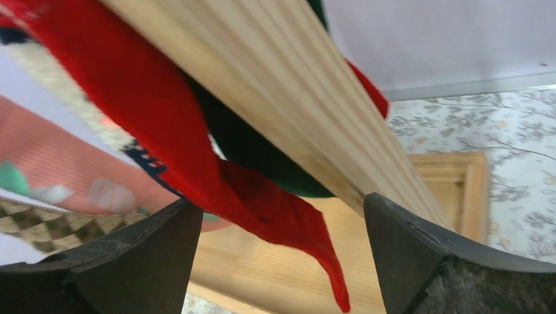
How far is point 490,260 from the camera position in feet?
0.224

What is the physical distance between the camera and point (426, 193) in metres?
0.220

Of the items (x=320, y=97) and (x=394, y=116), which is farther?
(x=394, y=116)

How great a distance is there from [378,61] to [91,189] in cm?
42.3

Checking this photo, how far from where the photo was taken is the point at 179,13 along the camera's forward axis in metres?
0.075

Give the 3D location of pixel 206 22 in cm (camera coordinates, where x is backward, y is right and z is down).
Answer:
(-8.1, -1.8, -3.4)

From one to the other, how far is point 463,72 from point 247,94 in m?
0.447

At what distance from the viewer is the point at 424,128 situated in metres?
0.448

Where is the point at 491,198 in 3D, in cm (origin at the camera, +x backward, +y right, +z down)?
(-35.3, 24.1, 4.7)

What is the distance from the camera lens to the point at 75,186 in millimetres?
342

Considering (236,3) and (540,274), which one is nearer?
(540,274)

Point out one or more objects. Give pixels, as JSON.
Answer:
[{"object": "green sock", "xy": [249, 157]}]

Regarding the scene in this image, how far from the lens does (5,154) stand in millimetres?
309

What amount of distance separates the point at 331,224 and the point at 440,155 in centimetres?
17.6

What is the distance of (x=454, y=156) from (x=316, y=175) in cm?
28.2

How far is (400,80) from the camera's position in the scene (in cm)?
49.8

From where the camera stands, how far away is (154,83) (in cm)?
8.5

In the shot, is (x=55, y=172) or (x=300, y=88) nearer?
(x=300, y=88)
